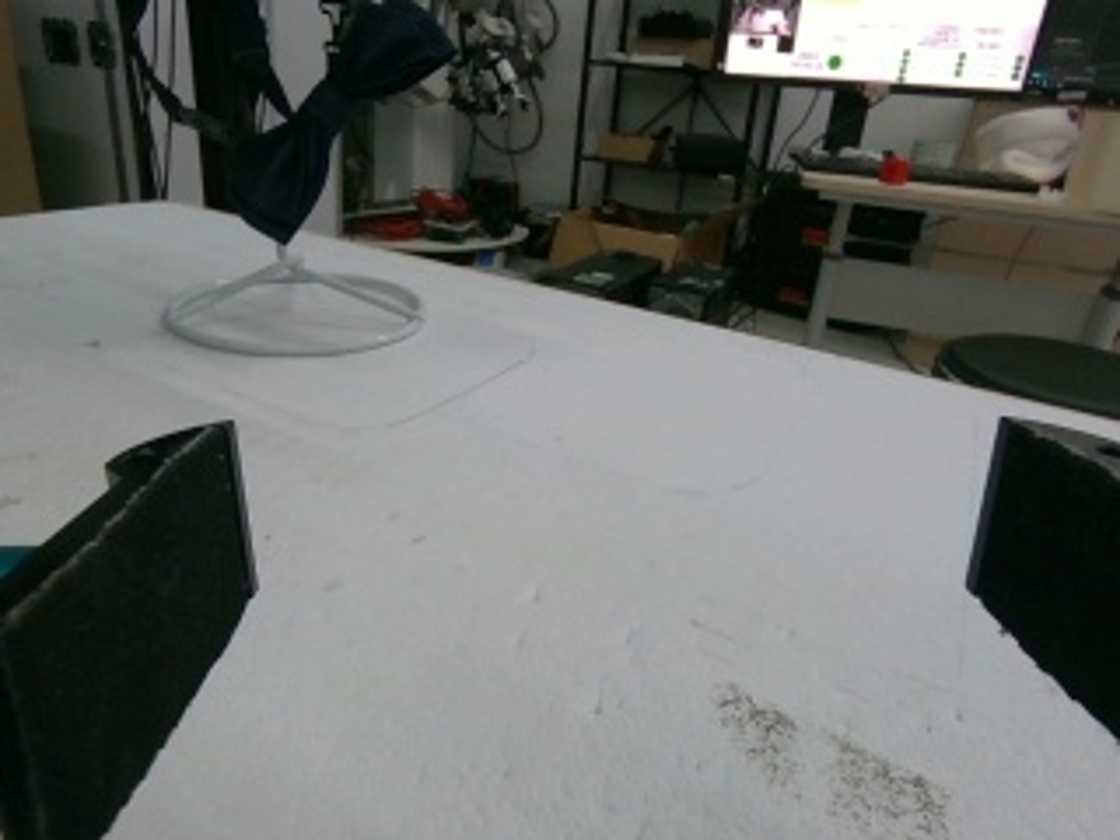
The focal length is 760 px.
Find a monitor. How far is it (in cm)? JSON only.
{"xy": [929, 43], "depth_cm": 148.0}
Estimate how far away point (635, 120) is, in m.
3.132
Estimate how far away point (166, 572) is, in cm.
7.2
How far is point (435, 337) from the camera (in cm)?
40.5
